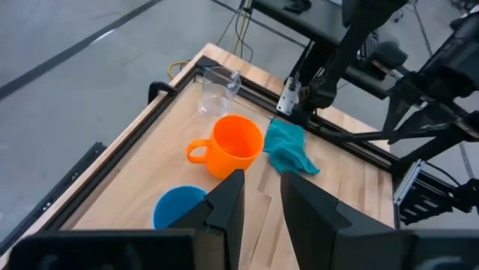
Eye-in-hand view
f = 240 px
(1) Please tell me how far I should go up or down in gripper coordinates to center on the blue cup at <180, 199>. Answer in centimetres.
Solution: Move the gripper 13 cm down.
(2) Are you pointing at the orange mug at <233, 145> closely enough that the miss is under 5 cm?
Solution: No
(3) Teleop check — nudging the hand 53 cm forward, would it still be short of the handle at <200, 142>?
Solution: No
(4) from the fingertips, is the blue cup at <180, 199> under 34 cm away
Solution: Yes
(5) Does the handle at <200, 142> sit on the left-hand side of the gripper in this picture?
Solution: Yes
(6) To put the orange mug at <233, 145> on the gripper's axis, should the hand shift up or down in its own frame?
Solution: Go down.
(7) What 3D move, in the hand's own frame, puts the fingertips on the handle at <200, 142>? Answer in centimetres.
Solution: Move 8 cm left, 8 cm down and 26 cm forward.
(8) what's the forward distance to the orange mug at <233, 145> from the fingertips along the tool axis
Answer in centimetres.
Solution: Around 31 cm to go.
